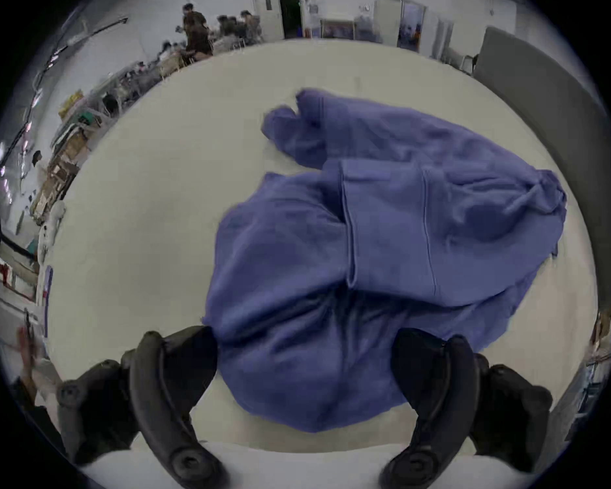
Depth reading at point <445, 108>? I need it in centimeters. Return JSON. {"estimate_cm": 18.0}
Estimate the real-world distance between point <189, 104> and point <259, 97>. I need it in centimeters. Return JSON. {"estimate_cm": 15.0}
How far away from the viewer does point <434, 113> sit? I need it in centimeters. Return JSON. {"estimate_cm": 18.2}
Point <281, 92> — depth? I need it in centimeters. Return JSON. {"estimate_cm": 19.7}
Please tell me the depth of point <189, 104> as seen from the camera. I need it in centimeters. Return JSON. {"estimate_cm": 22.1}
